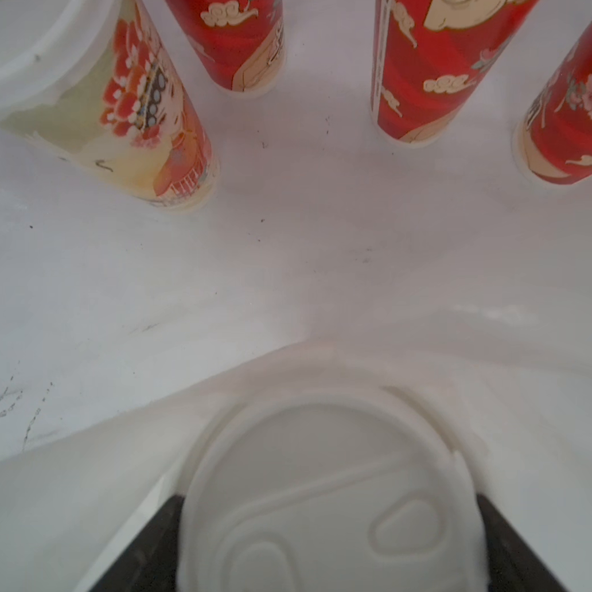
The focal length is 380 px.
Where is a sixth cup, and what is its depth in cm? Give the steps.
Pixel: (322, 569)
Endpoints: (180, 519), (481, 519)
Apparent span = 481 - 180 = 301 px
Actual span ≈ 6.1 cm
Depth = focal length * actual span / apparent span = 380 * 6.1 / 301 = 7.7 cm
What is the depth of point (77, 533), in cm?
26.4
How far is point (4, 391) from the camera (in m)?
0.271
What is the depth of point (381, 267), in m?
0.271
